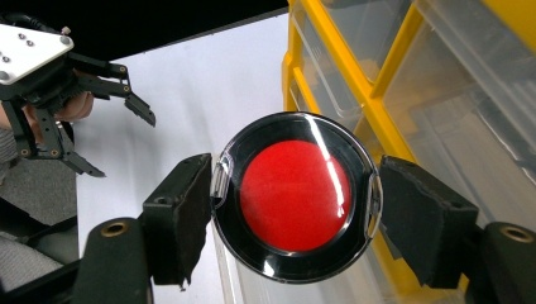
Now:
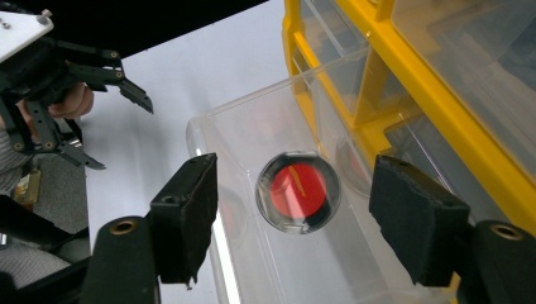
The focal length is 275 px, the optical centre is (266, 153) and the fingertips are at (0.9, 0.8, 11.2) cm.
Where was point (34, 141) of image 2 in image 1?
[39, 146]
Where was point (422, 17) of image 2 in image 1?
[406, 100]
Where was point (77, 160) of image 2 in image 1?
[79, 167]
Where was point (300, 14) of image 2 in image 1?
[301, 53]
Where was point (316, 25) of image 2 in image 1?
[312, 65]
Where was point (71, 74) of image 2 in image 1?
[80, 84]
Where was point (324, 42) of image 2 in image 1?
[318, 80]
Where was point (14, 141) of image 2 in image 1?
[21, 147]
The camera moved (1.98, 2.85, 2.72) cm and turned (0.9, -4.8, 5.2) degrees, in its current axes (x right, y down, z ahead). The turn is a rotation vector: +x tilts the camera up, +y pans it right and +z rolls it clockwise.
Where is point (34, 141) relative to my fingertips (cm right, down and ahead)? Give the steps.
Match in image 1: (39, 146)
Lens distortion: small
With the camera's turn undone = (39, 146) rotated by (-0.9, 4.8, -5.2) degrees = (76, 169)
Disparity in x = 76 - 34 = 42 px
Pixels from centre = 76 - 266 = -190 px
Depth = (focal length * move right - pixels from centre * move ahead) / disparity = (275 * 1.98 - (-190) * 2.72) / 42 = (544.5 - (-516.8)) / 42 = 1061.3 / 42 = 25.3 cm
Right of the camera ~ -21.6 cm
Down from the camera ~ -1.1 cm
Offset = (right, down, depth) - fingertips = (-21.6, -1.1, 25.3) - (0.9, 0.8, 11.2) = (-22.5, -1.9, 14.1) cm
Between the fingers? no
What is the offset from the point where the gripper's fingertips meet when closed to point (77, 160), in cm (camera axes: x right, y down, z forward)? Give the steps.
Match in image 1: (79, 167)
Lens distortion: small
With the camera's turn undone = (79, 167) rotated by (-0.9, 4.8, -5.2) degrees = (113, 186)
Disparity in x = 113 - 77 = 36 px
Pixels from centre = 113 - 266 = -153 px
Depth = (focal length * move right - pixels from centre * move ahead) / disparity = (275 * 1.98 - (-153) * 2.72) / 36 = (544.5 - (-416.16)) / 36 = 960.66 / 36 = 26.7 cm
Right of the camera ~ -18.5 cm
Down from the camera ~ 0.7 cm
Offset = (right, down, depth) - fingertips = (-18.5, 0.7, 26.7) - (0.9, 0.8, 11.2) = (-19.4, -0.1, 15.5) cm
Between the fingers? no
